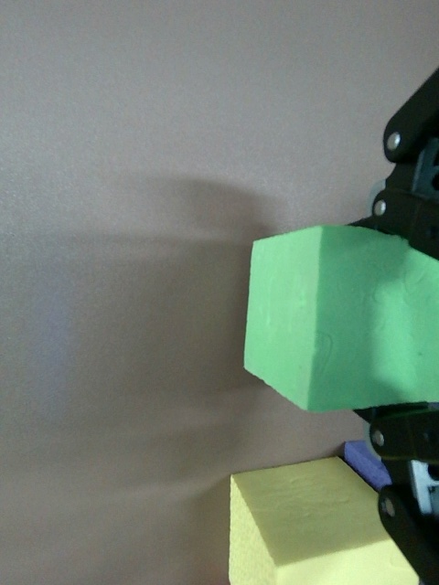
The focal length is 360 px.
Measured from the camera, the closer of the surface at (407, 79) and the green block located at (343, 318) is the green block located at (343, 318).
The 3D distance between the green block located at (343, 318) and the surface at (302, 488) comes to 104 mm.
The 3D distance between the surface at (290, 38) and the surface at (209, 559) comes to 266 mm.
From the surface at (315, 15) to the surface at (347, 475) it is 232 mm.
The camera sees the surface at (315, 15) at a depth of 174 mm.
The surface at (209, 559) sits 182 mm from the camera.
